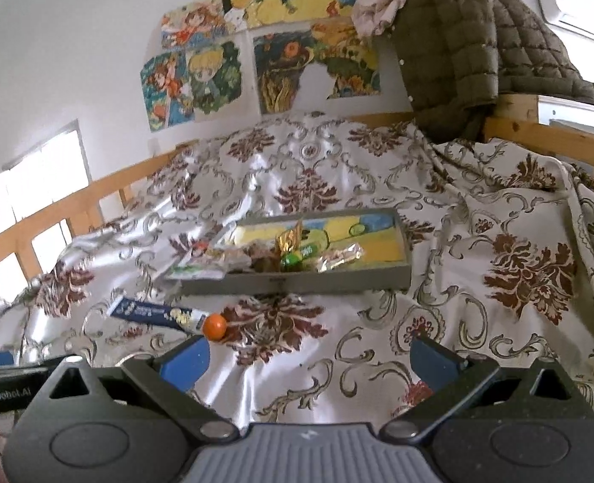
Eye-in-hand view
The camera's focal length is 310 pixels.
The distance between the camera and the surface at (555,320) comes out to 25 cm.
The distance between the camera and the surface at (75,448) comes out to 4 cm.
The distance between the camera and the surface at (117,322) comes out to 40 cm.
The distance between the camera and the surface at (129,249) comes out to 54 cm.
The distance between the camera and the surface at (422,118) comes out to 95 cm.
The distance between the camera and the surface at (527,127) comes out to 55 cm.
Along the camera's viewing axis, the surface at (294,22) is 112 cm out.
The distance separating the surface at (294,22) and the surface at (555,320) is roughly 138 cm.
